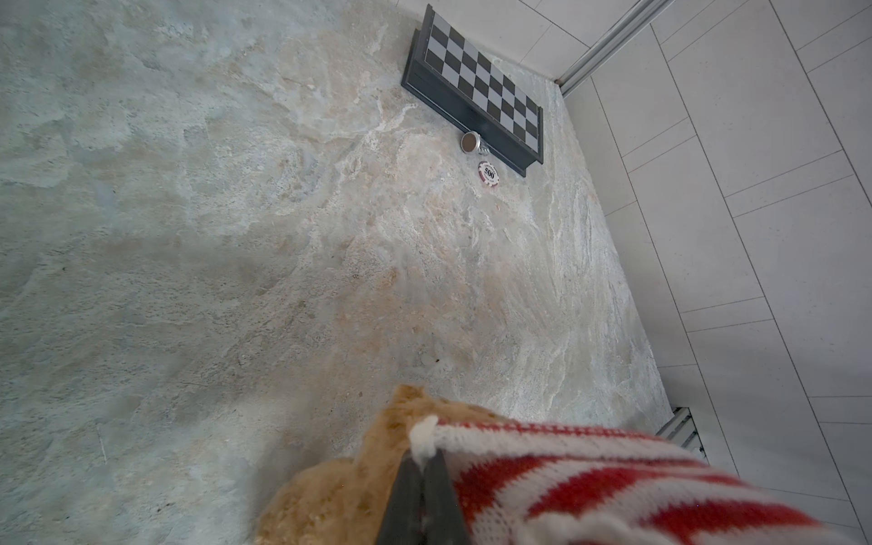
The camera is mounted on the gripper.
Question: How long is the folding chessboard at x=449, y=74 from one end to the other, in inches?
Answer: 10.0 inches

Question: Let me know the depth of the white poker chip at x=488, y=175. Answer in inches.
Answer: 18.6 inches

